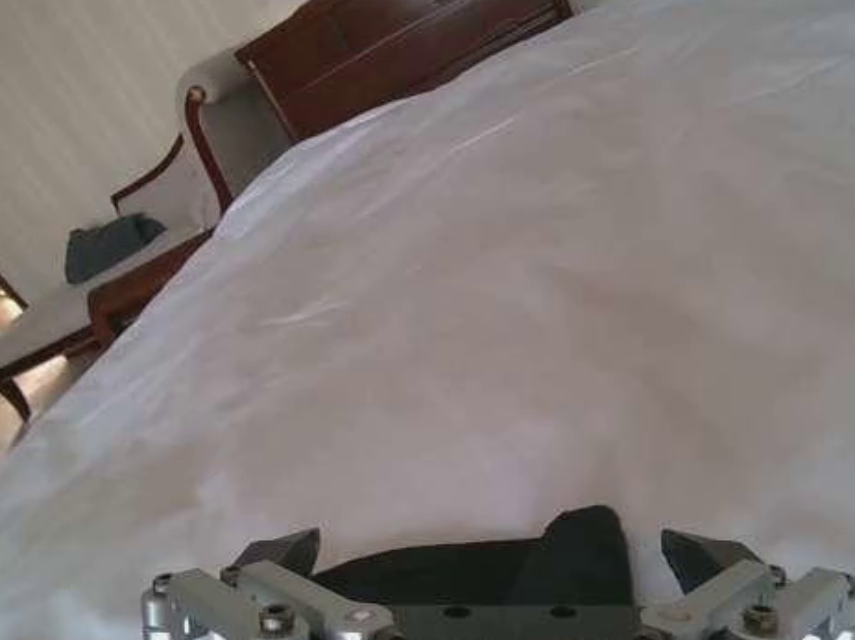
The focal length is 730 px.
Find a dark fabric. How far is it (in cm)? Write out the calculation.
Position in the image: (106, 244)
Edges: (65, 263), (148, 217)
Span in pixels = √((148 − 65)² + (263 − 217)²) = 95 px
True span ≈ 43.8 cm
Distance from the camera = focal length × true span / span in pixels = 730 × 43.8 / 95 = 336.6 cm
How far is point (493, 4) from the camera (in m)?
2.461
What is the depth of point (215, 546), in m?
0.347
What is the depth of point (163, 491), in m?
0.421
